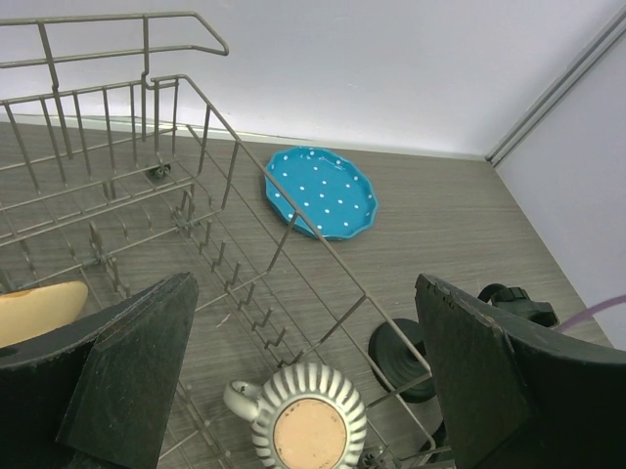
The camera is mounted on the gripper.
**Need depth of point [108, 401] from the camera.
A. 3.4 inches
B. 1.1 inches
C. 1.9 inches**
A. 3.4 inches

**What's the depth to point [431, 55]?
A. 13.7 inches
B. 26.4 inches**
B. 26.4 inches

**What's the range from the camera to point [296, 52]?
A. 62.2 inches
B. 38.4 inches
C. 23.7 inches**
C. 23.7 inches

**How much deeper does point [288, 218] sit in the image than point [19, 284]?
A. 13.6 inches
B. 25.9 inches
C. 7.2 inches**
C. 7.2 inches

